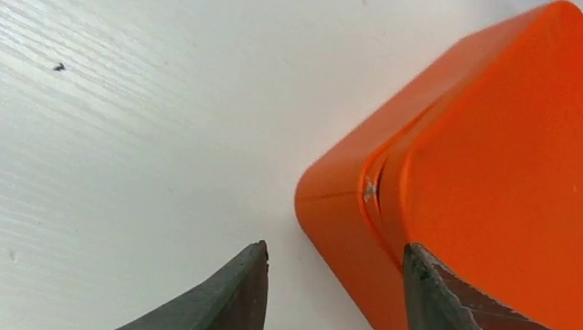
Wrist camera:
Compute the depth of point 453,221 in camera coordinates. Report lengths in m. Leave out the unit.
0.191
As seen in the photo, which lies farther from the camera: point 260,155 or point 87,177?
point 260,155
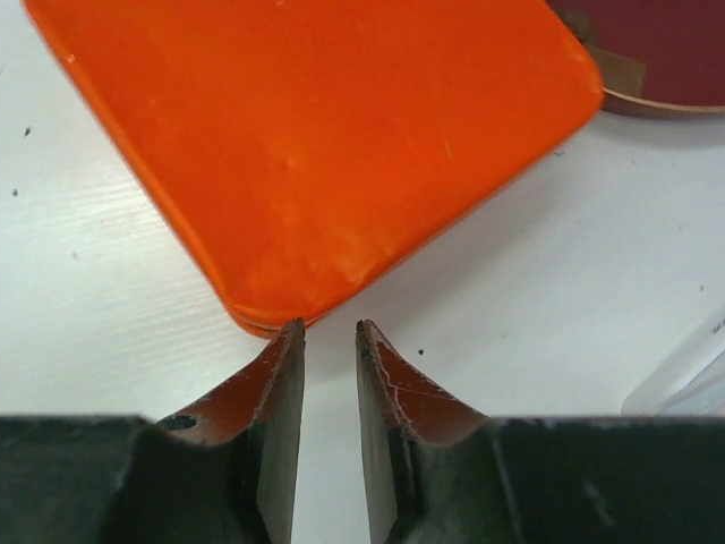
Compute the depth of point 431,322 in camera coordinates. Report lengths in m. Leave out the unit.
0.251
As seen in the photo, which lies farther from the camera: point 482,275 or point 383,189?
point 482,275
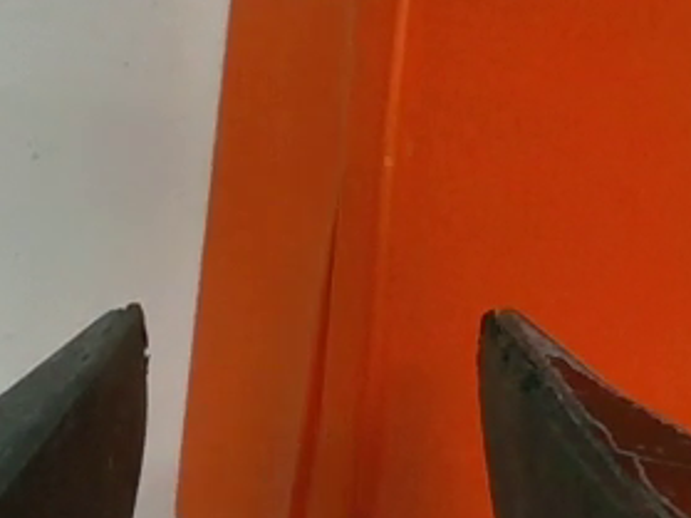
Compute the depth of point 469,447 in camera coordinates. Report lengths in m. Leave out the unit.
0.188
